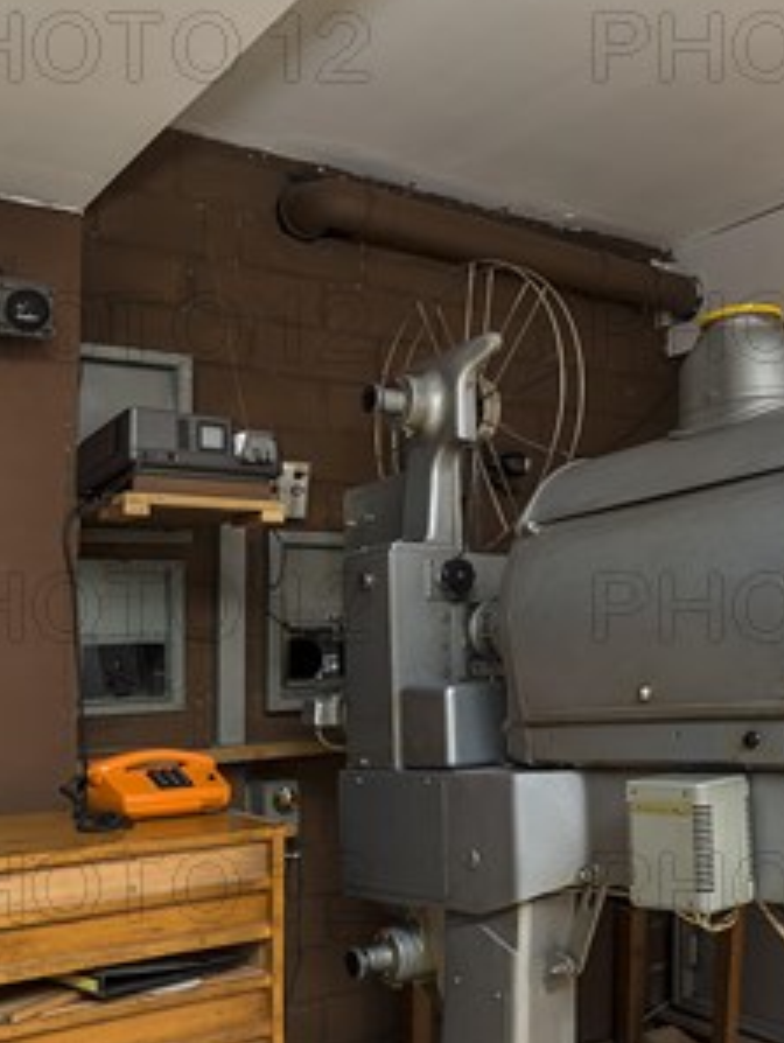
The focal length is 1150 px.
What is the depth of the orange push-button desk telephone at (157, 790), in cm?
215.4
